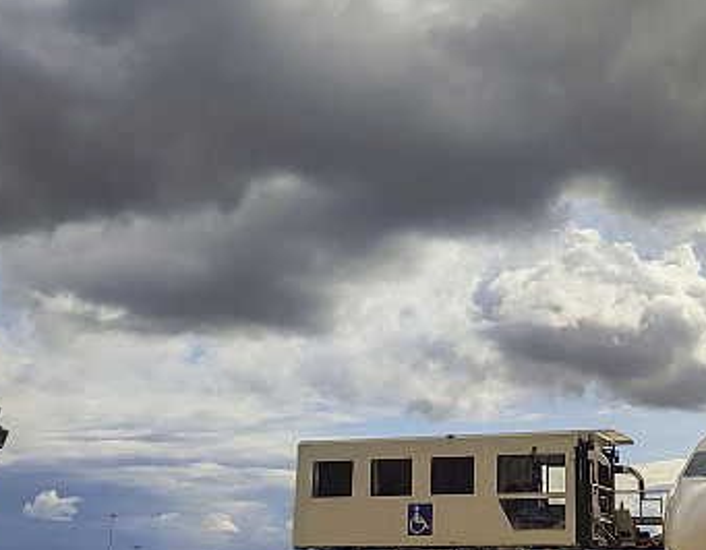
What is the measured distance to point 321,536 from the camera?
26.4 meters

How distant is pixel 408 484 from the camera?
25.4 metres

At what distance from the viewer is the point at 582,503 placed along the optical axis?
79.7ft

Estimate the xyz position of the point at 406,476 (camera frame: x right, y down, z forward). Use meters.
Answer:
(1.09, 3.96, 25.47)

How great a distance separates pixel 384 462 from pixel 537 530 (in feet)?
11.2

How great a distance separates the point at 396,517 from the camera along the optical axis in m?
25.5

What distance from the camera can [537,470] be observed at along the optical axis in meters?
24.4

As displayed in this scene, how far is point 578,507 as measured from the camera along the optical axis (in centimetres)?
2414

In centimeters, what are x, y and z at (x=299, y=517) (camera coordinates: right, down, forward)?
(-102, 491, 2659)

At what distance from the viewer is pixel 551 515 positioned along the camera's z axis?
79.2ft

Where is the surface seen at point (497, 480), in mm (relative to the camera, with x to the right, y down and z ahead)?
(2794, 3951, 24676)

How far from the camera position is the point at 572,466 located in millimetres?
24202

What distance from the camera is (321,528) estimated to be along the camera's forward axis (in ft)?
86.3
